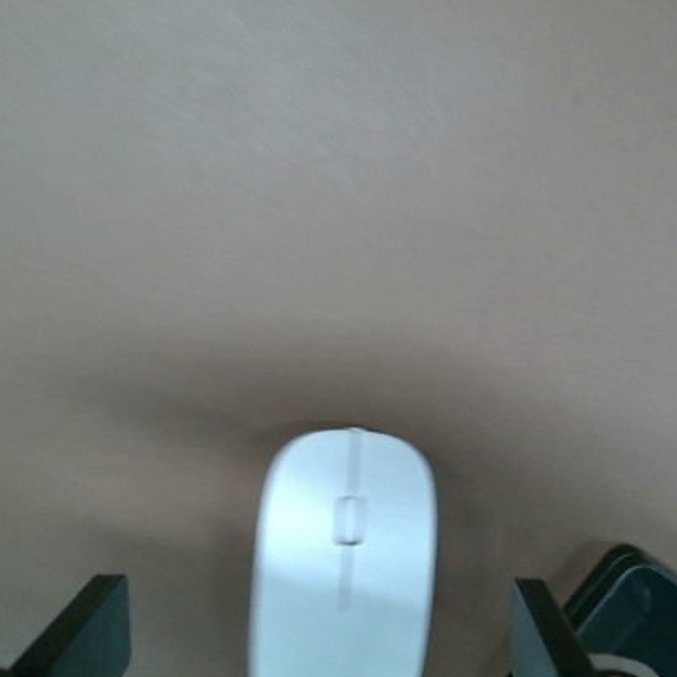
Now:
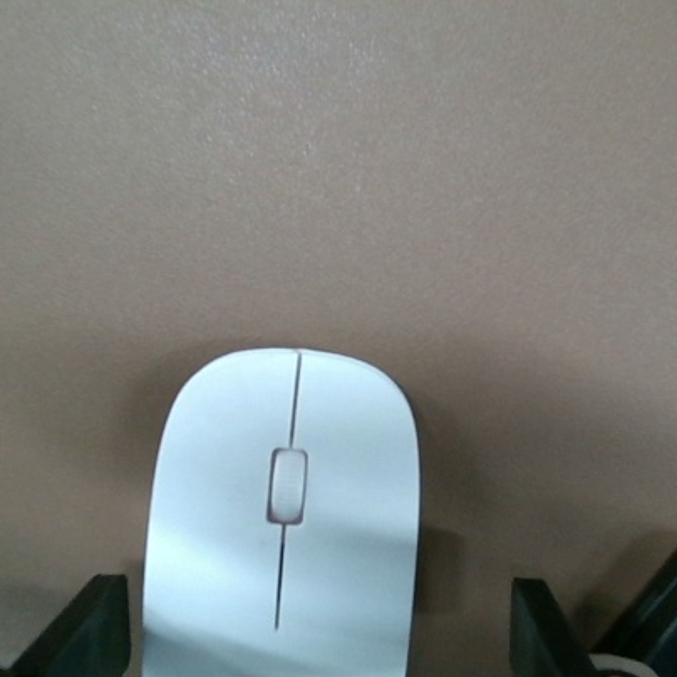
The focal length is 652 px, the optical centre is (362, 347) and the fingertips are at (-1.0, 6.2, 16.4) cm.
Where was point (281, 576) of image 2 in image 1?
[342, 578]
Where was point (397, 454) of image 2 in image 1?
[420, 499]
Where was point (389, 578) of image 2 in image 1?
[414, 579]
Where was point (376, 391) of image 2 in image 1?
[406, 458]
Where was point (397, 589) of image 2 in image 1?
[420, 585]
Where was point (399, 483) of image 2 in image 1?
[421, 517]
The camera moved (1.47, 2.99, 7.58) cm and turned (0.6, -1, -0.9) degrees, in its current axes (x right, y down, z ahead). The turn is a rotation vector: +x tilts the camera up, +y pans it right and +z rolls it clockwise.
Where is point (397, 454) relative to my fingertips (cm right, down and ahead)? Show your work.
Match in image 1: (420, 499)
Lens distortion: small
Corrected for the turn = (420, 499) rotated by (-0.6, 1, 0.9) degrees = (429, 507)
Shift in y = 507 - 454 = 53 px
Pixels from centre = 507 - 347 = 160 px
Depth = (focal length * move down - pixels from centre * move ahead) / shift = (652 * 2.99 - 160 * 7.58) / 53 = (1949.48 - 1212.8) / 53 = 736.68 / 53 = 13.9 cm
Right of the camera = (x - centre x) * depth / focal length = (397 - 362) * 13.9 / 652 = 0.7 cm
Down from the camera = (y - centre y) * depth / focal length = (454 - 347) * 13.9 / 652 = 2.3 cm
Offset = (right, down, depth) - fingertips = (0.7, 2.3, 13.9) - (-1.0, 6.2, 16.4) = (1.7, -3.9, -2.5) cm
Would closing now pinch that exact spot? no
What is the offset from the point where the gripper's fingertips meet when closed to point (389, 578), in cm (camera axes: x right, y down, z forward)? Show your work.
Match in image 1: (414, 579)
Lens distortion: small
Corrected for the turn = (414, 579) rotated by (-0.6, 1, 0.9) degrees = (422, 588)
Shift in x = 422 - 389 = 33 px
Pixels from centre = 422 - 362 = 60 px
Depth = (focal length * move right - pixels from centre * move ahead) / shift = (652 * 1.47 - 60 * 7.58) / 33 = (958.44 - 454.8) / 33 = 503.64 / 33 = 15.3 cm
Right of the camera = (x - centre x) * depth / focal length = (389 - 362) * 15.3 / 652 = 0.6 cm
Down from the camera = (y - centre y) * depth / focal length = (578 - 347) * 15.3 / 652 = 5.4 cm
Offset = (right, down, depth) - fingertips = (0.6, 5.4, 15.3) - (-1.0, 6.2, 16.4) = (1.6, -0.8, -1.1) cm
Would closing now pinch that exact spot? yes
